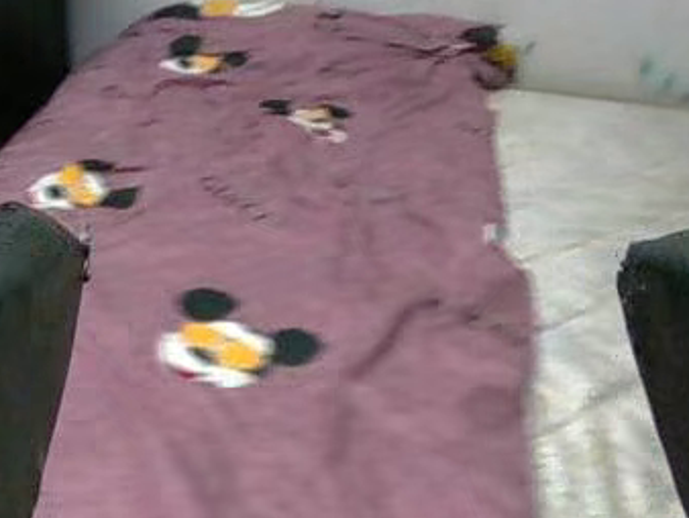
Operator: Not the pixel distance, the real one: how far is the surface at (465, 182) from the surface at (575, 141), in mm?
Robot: Approx. 266 millimetres.
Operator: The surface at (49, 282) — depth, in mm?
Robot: Approx. 86 millimetres.
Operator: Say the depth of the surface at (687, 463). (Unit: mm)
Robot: Approx. 93 millimetres.
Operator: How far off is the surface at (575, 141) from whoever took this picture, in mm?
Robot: Approx. 1129 millimetres.
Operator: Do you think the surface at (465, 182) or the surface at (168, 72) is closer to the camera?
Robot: The surface at (465, 182).
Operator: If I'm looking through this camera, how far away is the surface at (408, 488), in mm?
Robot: Approx. 542 millimetres.
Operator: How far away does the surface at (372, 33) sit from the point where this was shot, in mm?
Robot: Approx. 1228 millimetres.
